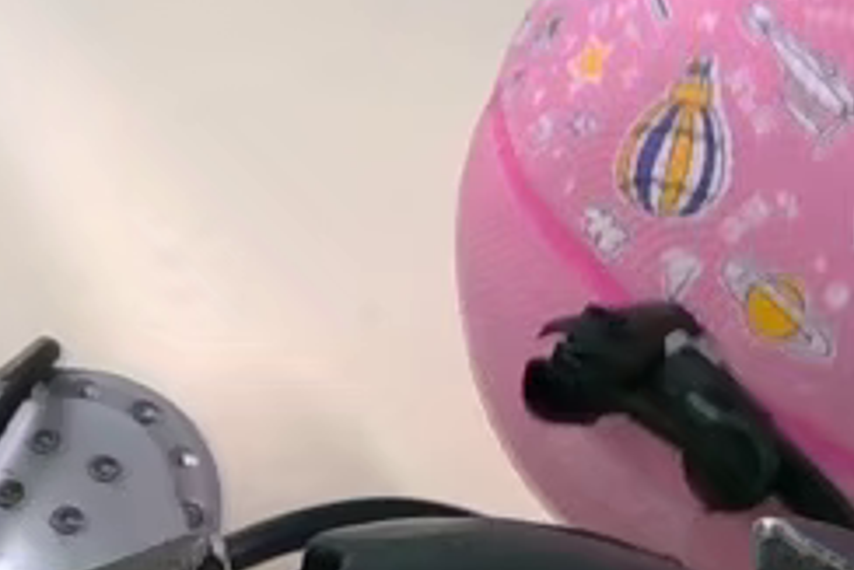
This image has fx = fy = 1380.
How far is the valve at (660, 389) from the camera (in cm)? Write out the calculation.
True size: about 4.9 cm
Edge pixels: (546, 327), (829, 480)
Size in pixels = sqrt((829 - 546)^2 + (480 - 327)^2) = 322 px
Distance from the camera = focal length * true size / size in pixels = 1380 * 4.9 / 322 = 21.0 cm
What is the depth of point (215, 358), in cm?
40.9
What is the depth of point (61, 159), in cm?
50.4
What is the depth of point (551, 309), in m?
0.244
